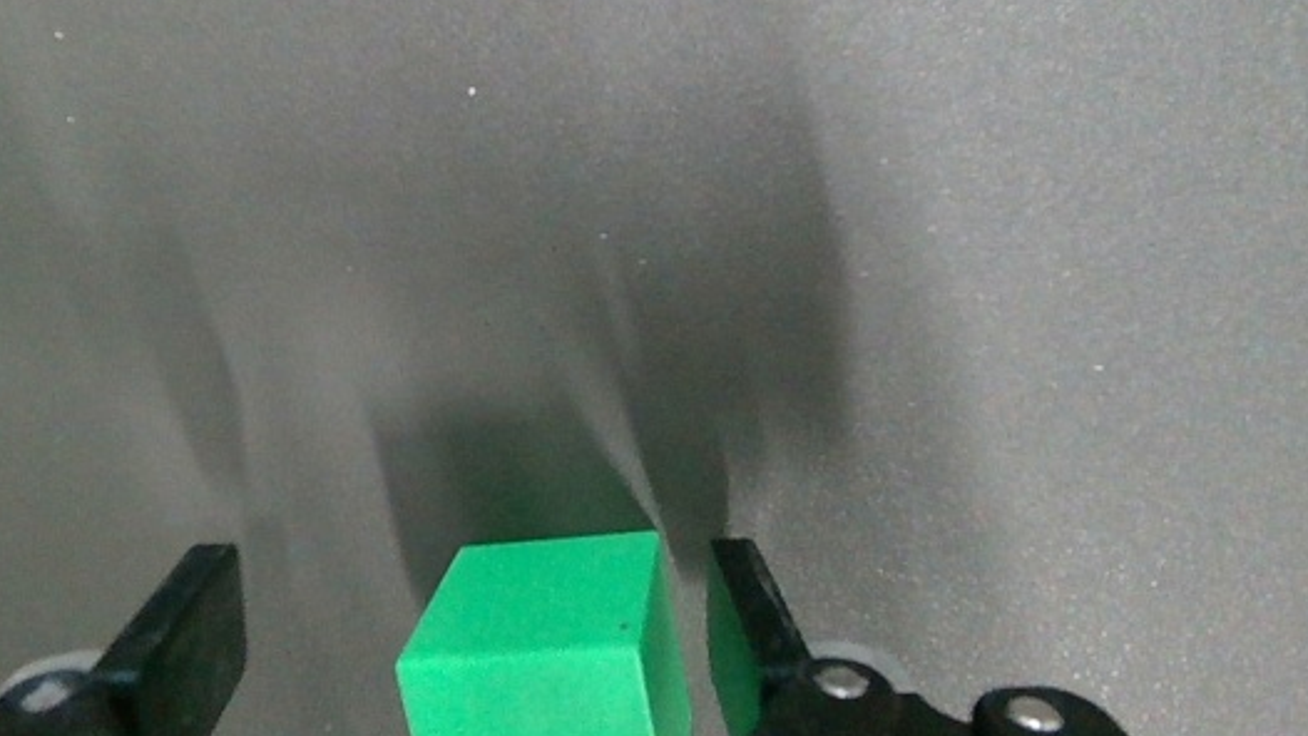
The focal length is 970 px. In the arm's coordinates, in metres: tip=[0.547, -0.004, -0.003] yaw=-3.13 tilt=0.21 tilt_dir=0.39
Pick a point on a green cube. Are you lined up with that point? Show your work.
Green cube: at (543, 694)
Spot straight below the gripper: (476, 618)
Error right in the picture ~ 0.019 m
Error up in the picture ~ 0.014 m, ignoring height (the point only appears below the landing spot because of the viewpoint)
Picture right, in the arm's axes = (cos(yaw), sin(yaw)) = (cos(-3.13), sin(-3.13)) = (-1.000, -0.012)
Picture up, in the arm's axes = (-sin(yaw), cos(yaw)) = (0.012, -1.000)
Move = error right * picture right + error up * picture up = 0.019 * (-1.000, -0.012) + 0.014 * (0.012, -1.000) = (-0.019, -0.014) m
Goal = tip + move = (0.547, -0.004) + (-0.019, -0.014) = (0.528, -0.018) m
Length of the move = sqrt((-0.019)**2 + (-0.014)**2) = 0.024 m
Lined up (within 0.02 m)? 0.024 >= 0.02, so no
